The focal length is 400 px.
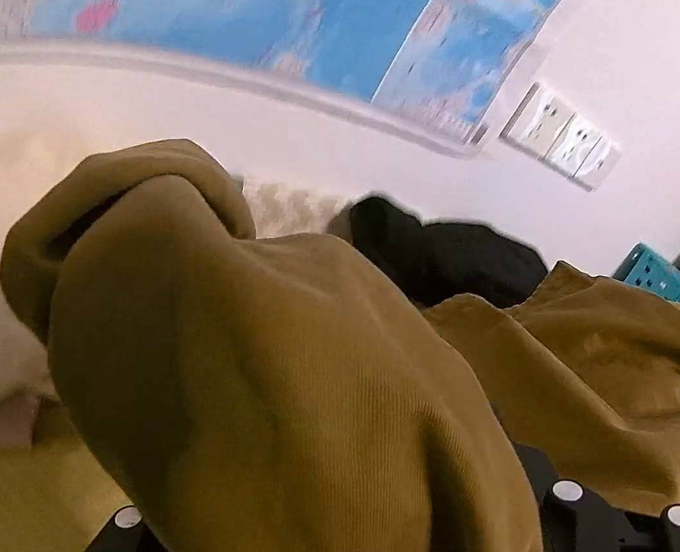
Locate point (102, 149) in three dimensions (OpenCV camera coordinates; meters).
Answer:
(-0.227, -0.123, 0.317)

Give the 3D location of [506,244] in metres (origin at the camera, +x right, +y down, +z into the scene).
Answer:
(0.227, -0.048, 0.516)

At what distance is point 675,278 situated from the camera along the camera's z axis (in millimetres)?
635

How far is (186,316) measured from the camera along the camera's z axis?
0.060m

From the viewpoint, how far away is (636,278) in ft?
2.366

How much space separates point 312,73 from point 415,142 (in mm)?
142

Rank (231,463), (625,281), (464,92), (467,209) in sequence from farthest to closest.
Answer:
1. (625,281)
2. (467,209)
3. (464,92)
4. (231,463)

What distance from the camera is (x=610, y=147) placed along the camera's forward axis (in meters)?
0.486

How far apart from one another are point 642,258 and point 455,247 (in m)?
0.631

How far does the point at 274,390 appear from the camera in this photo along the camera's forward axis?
0.054m

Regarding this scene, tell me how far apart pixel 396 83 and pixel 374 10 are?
8.3cm

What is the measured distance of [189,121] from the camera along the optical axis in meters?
0.332

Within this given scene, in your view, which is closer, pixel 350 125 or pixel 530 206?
pixel 350 125

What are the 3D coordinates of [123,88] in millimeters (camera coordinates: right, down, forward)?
(-194, -167, 286)

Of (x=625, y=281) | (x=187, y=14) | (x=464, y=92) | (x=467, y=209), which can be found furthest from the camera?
(x=625, y=281)

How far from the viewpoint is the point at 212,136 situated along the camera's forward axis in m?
0.350

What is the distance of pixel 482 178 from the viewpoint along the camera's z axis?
18.86 inches

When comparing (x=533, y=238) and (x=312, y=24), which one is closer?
(x=312, y=24)

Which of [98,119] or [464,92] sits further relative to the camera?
[464,92]

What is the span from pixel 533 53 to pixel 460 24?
0.101 meters

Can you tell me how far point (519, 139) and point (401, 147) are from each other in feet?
0.523

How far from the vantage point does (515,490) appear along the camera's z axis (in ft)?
0.184

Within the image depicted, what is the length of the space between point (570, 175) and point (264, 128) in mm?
436
